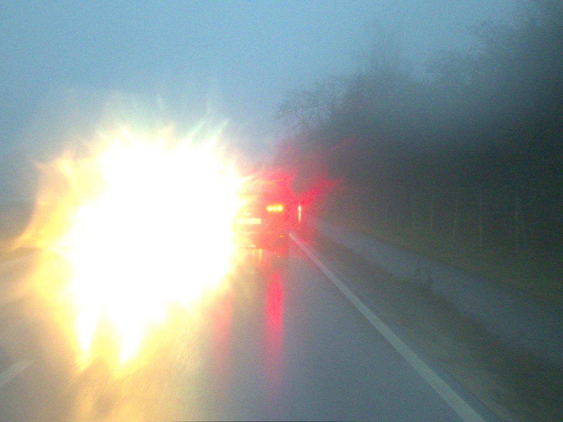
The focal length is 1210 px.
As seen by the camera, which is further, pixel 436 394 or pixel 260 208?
pixel 260 208

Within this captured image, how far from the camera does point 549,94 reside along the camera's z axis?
104 ft

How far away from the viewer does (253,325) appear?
24.8m

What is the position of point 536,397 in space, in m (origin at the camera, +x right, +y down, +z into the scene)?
(1.98, 1.44, 9.38)

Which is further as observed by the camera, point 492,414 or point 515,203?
point 515,203

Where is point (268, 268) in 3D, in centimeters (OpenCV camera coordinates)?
(-26, 118, 2491)

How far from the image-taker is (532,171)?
109 feet

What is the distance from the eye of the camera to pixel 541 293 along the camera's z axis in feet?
67.6

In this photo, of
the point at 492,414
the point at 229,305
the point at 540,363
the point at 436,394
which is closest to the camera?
the point at 492,414

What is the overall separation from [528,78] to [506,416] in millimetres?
24482

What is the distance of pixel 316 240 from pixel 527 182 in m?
10.5

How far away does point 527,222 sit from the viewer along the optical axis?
1278 inches

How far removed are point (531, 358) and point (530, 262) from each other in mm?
19203

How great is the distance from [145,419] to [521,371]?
405 cm

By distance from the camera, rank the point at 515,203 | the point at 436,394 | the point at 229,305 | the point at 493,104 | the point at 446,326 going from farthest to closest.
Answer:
1. the point at 493,104
2. the point at 515,203
3. the point at 229,305
4. the point at 446,326
5. the point at 436,394

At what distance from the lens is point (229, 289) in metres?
24.6

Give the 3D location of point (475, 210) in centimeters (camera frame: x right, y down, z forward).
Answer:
(634, 0, 3961)

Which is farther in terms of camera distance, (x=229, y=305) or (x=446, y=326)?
(x=229, y=305)

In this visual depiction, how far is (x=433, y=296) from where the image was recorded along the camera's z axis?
687 inches

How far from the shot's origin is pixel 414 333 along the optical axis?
13.4 m

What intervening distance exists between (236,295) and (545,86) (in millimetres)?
11738

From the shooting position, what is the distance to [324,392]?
9341 millimetres

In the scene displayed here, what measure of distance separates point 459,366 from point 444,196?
3522 cm
